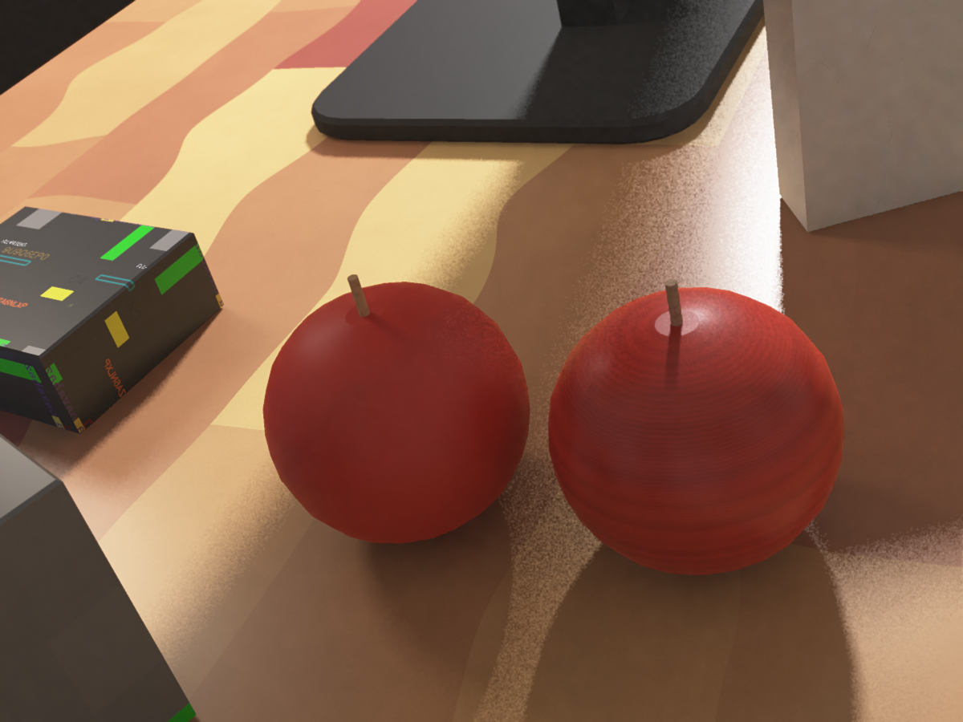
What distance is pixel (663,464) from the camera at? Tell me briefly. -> About 9.5 inches from the camera.
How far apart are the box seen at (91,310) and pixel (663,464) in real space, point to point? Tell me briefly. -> About 8.0 inches apart.
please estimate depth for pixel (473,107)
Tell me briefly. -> Maybe 18.6 inches.
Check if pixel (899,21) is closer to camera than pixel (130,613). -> no
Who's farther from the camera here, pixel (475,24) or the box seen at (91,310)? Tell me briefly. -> Pixel (475,24), I'd say.
